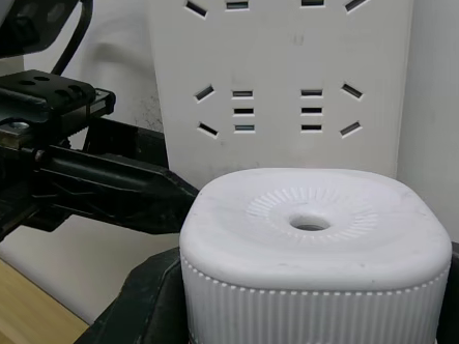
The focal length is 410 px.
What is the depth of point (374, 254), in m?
0.07
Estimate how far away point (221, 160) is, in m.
0.14
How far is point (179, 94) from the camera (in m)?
0.14
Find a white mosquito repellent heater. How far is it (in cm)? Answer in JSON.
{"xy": [314, 276], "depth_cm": 6.9}
